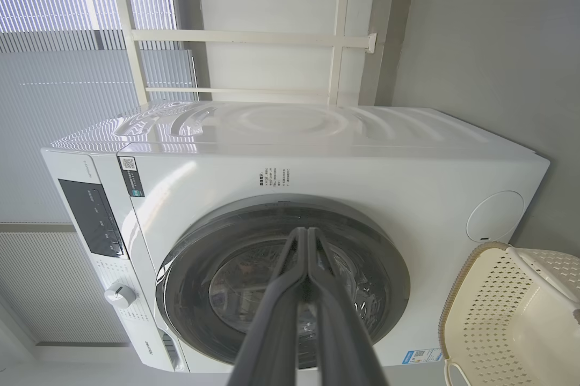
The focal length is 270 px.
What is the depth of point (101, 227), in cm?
42.0
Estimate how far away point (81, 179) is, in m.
0.380
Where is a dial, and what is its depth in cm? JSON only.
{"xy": [118, 295], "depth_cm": 47.9}
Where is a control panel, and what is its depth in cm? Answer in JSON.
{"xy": [90, 216], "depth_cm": 41.2}
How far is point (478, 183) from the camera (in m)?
0.404
